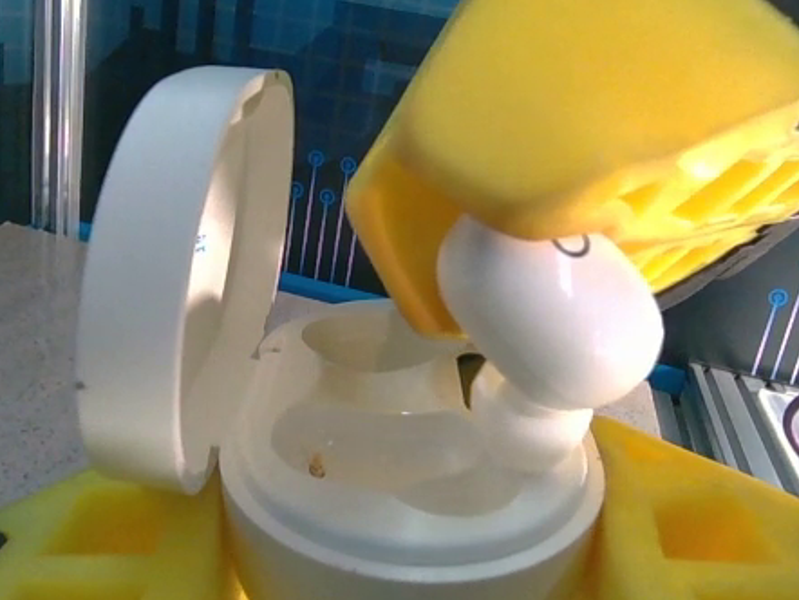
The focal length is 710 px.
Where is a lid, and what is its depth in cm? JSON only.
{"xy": [176, 297], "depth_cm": 5.1}
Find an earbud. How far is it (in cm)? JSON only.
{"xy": [555, 315], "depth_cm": 5.8}
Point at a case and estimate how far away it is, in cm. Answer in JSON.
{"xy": [366, 514], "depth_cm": 5.9}
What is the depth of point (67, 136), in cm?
80.1
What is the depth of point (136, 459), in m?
0.056
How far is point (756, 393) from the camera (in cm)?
66.5
